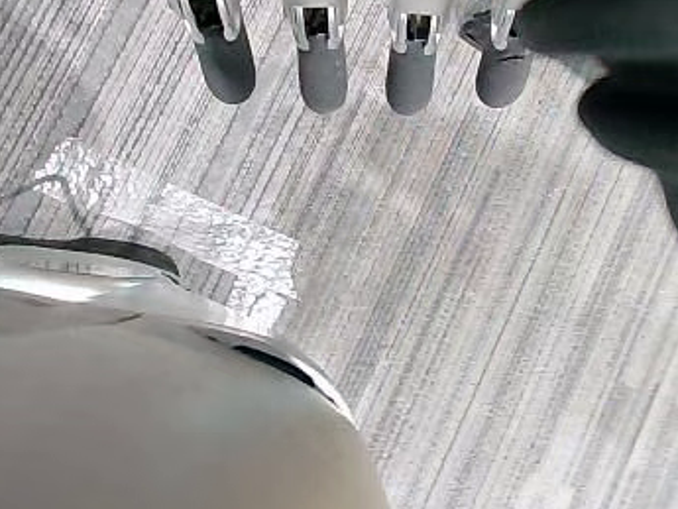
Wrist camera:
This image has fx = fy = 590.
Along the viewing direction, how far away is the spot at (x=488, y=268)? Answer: roughly 63.6 centimeters
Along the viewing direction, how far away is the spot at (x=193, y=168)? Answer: roughly 54.1 centimeters
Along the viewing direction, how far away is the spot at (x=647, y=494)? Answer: roughly 77.4 centimeters
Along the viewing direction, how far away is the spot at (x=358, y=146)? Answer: roughly 57.1 centimeters
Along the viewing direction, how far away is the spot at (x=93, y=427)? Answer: roughly 11.5 centimeters
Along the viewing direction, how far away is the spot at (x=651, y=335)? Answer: roughly 73.1 centimeters
